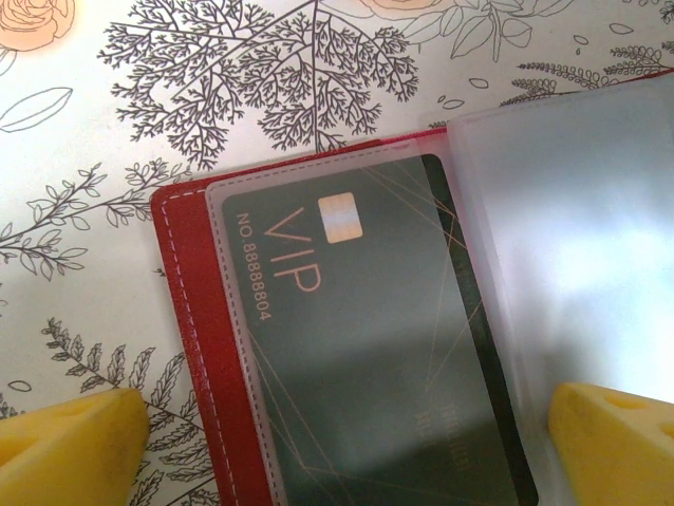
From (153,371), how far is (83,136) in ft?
0.21

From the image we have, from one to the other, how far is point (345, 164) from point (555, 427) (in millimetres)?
77

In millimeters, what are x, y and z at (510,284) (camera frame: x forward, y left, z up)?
(99, -42, -8)

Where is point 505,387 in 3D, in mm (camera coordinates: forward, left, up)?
(94, -39, -31)

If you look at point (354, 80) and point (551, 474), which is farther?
point (354, 80)

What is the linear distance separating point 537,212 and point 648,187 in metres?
0.03

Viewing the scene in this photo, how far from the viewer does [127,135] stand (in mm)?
108

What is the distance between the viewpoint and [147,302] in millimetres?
101

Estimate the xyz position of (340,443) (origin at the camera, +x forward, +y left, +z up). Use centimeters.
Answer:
(9.0, -0.1, -4.2)

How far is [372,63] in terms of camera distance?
11.4 centimetres

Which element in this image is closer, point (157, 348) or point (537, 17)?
point (157, 348)

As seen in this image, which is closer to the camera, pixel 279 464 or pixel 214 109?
pixel 279 464

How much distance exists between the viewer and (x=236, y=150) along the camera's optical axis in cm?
10.8

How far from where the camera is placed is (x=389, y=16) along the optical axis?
117mm

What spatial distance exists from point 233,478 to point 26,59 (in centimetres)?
12.0

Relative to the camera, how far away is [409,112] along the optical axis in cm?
11.2

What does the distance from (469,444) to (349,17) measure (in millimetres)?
116

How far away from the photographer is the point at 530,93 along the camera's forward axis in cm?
11.5

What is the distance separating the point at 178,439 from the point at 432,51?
0.12 metres

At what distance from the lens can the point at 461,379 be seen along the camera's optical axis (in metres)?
0.09

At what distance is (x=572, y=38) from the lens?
118 mm
